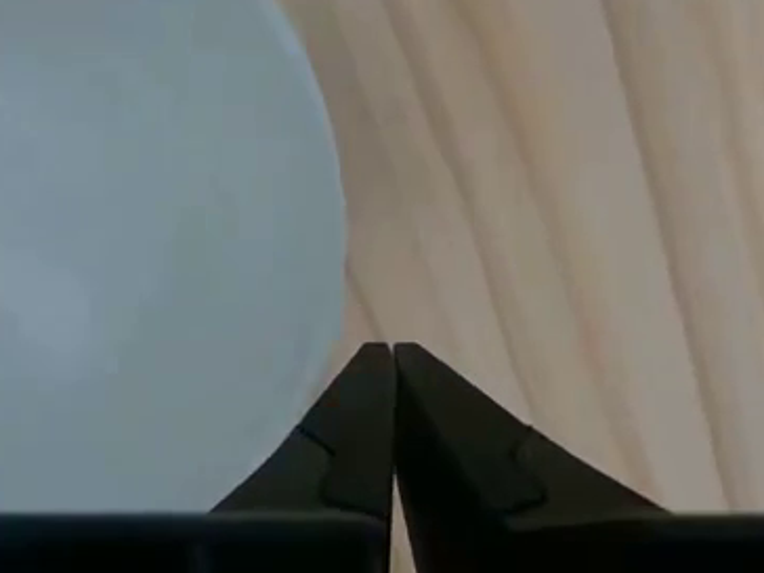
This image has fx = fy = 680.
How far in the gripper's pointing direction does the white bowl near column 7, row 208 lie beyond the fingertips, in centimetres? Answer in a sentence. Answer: The approach depth from the fingertips to the white bowl is about 9.3 cm.
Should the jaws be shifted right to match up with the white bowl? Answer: nope
